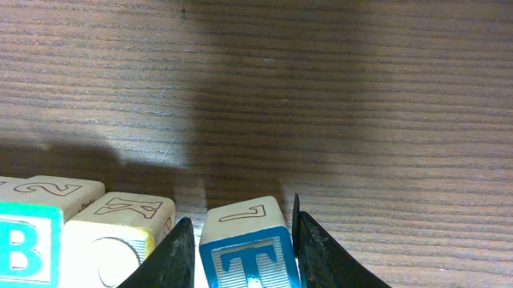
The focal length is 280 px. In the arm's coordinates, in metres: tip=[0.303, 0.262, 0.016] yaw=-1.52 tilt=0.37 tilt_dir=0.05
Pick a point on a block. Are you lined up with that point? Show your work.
Block: at (246, 248)
Where the gripper would land: (238, 241)
Gap right in the image ~ 0.002 m
Gap up in the image ~ 0.002 m
Image right, in the arm's axes = (cos(yaw), sin(yaw)) = (cos(-1.52), sin(-1.52)) = (0.051, -0.999)
Image up, in the arm's axes = (-sin(yaw), cos(yaw)) = (0.999, 0.051)
Move = gap right * image right + gap up * image up = 0.002 * (0.051, -0.999) + 0.002 * (0.999, 0.051) = (0.002, -0.002) m
Target = tip + move = (0.303, 0.262) + (0.002, -0.002) = (0.305, 0.260) m
Length of the move = sqrt(0.002**2 + (-0.002)**2) = 0.003 m
Lined up (within 0.02 m)? 0.003 < 0.02, so yes
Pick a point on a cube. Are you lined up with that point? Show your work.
Cube: at (20, 209)
Where the gripper would land: (238, 241)
Gap right in the image ~ -0.069 m
Gap up in the image ~ 0.013 m
Image right, in the arm's axes = (cos(yaw), sin(yaw)) = (cos(-1.52), sin(-1.52)) = (0.051, -0.999)
Image up, in the arm's axes = (-sin(yaw), cos(yaw)) = (0.999, 0.051)
Move = gap right * image right + gap up * image up = -0.069 * (0.051, -0.999) + 0.013 * (0.999, 0.051) = (0.009, 0.070) m
Target = tip + move = (0.303, 0.262) + (0.009, 0.070) = (0.312, 0.332) m
Length of the move = sqrt(0.009**2 + 0.070**2) = 0.071 m
Lined up (within 0.02 m)? 0.071 >= 0.02, so no
